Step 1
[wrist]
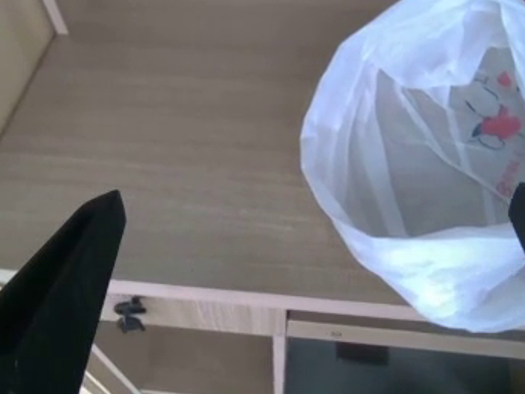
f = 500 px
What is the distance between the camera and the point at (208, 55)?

About 61.1 cm.

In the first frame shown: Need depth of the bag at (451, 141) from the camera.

About 52.7 cm.

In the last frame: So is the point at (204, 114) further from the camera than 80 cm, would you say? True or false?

False.

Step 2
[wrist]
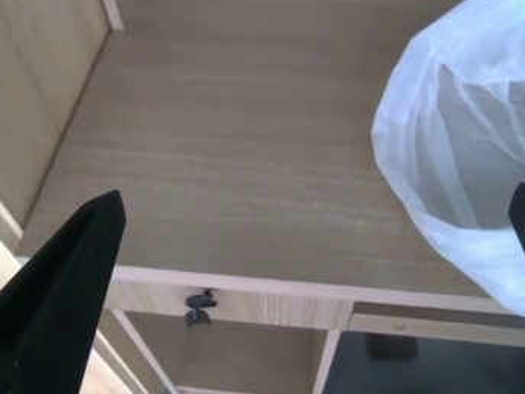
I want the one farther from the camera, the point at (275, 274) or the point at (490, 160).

The point at (490, 160).

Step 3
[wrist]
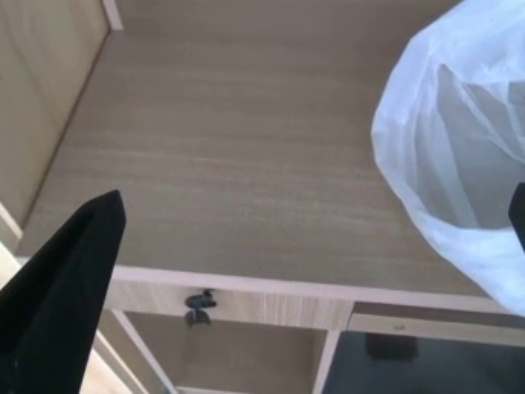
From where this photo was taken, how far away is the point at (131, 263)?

About 44.0 cm.

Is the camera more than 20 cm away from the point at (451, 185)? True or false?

True.

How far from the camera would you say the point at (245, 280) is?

About 43.4 cm.

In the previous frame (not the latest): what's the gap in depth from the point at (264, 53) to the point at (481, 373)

About 46.5 cm.

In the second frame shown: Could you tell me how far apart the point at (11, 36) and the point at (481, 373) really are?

About 108.4 cm.

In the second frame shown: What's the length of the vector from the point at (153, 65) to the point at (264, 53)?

About 13.2 cm.

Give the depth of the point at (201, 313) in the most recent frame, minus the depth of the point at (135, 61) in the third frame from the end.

-10.4 cm.

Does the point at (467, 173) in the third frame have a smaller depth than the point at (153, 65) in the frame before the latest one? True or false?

True.

